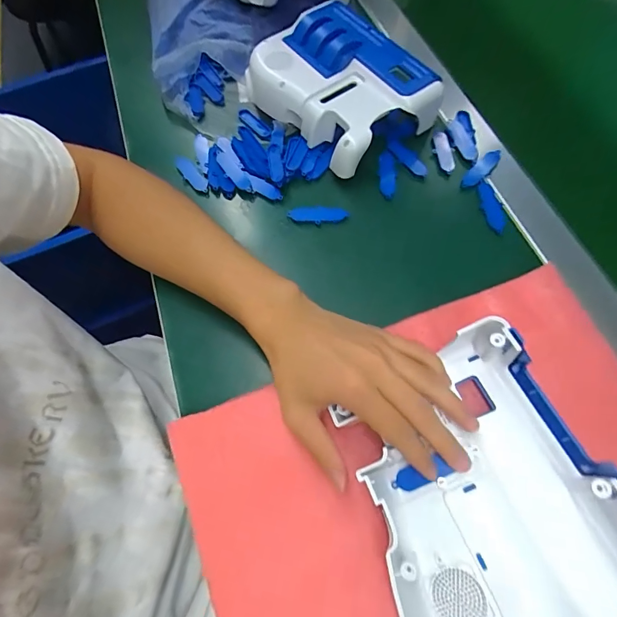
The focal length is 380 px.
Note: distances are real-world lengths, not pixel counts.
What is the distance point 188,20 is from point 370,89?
252 millimetres

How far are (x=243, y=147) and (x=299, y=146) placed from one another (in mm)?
61

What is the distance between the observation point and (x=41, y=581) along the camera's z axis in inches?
9.80

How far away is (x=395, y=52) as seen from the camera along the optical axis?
1.204 feet

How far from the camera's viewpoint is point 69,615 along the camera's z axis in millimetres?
267

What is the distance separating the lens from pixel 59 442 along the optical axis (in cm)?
29.0

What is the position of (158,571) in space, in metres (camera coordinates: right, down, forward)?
(-0.131, 0.230, 0.336)

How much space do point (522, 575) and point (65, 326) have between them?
0.36 meters

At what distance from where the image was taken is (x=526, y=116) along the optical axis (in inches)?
40.70

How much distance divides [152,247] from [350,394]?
20.5cm

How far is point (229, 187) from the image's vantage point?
0.38 m

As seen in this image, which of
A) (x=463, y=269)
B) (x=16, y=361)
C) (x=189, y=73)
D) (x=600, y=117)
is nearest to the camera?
(x=16, y=361)

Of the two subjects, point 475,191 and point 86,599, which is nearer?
point 86,599

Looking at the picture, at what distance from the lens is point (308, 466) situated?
0.945ft

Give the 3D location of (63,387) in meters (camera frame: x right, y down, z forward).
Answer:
(-0.188, 0.060, 0.287)

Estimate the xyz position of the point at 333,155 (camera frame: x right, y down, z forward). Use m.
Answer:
(0.024, -0.149, 0.363)

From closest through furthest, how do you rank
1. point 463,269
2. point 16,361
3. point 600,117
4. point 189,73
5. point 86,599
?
1. point 16,361
2. point 86,599
3. point 463,269
4. point 189,73
5. point 600,117

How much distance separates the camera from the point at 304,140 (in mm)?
391

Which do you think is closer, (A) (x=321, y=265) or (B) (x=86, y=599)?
(B) (x=86, y=599)

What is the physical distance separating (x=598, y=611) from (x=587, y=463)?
79 mm

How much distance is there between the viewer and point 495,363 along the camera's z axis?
284 millimetres

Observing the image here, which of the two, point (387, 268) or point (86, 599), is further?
point (387, 268)
